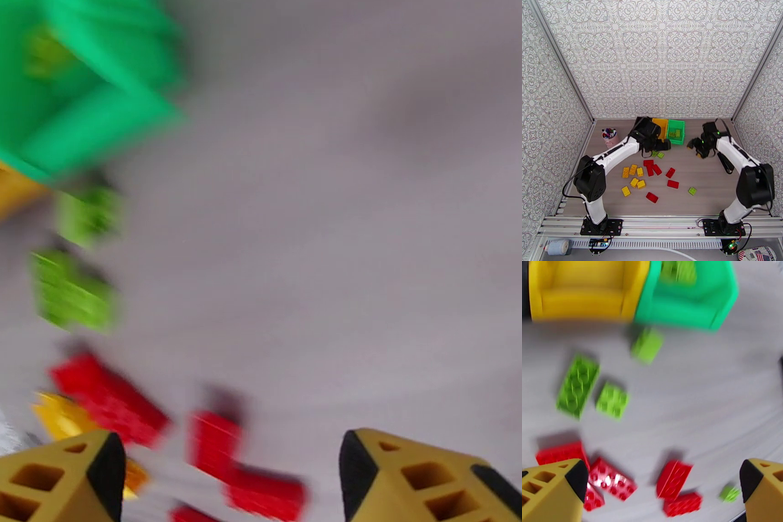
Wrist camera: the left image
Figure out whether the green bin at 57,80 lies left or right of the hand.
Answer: Left
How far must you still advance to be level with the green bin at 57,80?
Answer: 204 mm
